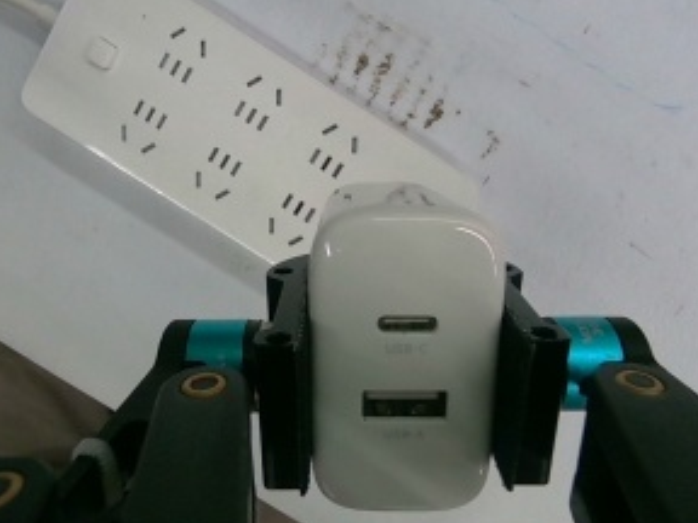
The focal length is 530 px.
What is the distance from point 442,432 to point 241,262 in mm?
213

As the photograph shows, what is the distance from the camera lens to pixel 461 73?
0.885 ft

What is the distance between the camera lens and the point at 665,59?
0.27 metres

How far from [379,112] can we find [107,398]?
224mm

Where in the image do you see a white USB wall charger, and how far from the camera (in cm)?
(403, 376), 8.8 cm

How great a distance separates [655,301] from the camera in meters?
0.28

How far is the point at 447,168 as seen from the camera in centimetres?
24.9

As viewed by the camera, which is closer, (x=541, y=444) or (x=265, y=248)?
(x=541, y=444)

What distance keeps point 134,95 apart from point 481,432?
0.23 meters

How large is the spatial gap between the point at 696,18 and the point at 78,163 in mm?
325

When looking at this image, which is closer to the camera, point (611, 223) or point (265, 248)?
point (265, 248)

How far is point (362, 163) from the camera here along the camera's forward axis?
25.0cm

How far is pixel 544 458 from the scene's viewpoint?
8.5cm

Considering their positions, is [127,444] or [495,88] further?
[495,88]

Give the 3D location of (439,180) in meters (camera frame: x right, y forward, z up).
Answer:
(0.043, 0.250, 0.038)

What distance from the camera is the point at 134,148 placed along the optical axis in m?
0.25

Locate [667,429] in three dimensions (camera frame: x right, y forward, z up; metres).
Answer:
(0.037, 0.062, -0.020)

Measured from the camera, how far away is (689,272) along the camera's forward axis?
281 millimetres
